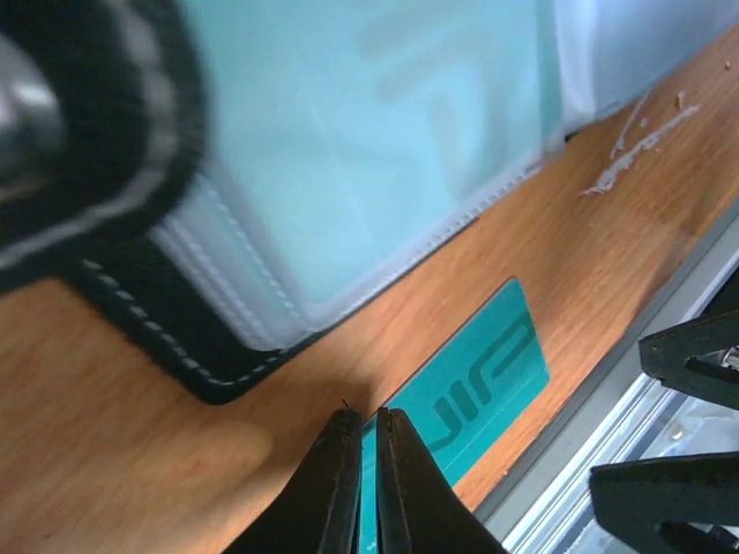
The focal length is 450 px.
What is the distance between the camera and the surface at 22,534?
approximately 65 millimetres
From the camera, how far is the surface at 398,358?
approximately 97 millimetres
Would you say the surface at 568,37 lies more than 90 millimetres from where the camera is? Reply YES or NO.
NO
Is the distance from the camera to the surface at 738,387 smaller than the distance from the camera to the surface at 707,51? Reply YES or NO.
NO
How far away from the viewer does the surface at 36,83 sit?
approximately 41 millimetres
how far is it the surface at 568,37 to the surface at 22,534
approximately 112 millimetres
